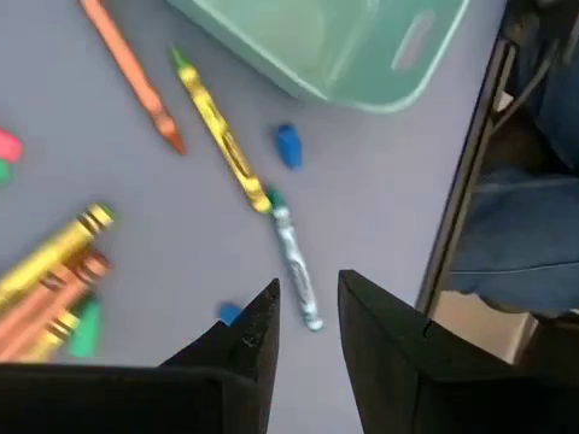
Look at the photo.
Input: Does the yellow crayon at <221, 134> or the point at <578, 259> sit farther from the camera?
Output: point at <578, 259>
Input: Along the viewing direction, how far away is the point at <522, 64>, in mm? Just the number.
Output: 282
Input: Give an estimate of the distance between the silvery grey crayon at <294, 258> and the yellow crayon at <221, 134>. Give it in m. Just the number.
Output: 0.079
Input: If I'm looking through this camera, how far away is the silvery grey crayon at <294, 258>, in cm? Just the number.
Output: 22.0
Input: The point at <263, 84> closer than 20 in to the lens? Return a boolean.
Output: true
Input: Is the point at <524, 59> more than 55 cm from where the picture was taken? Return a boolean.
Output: false
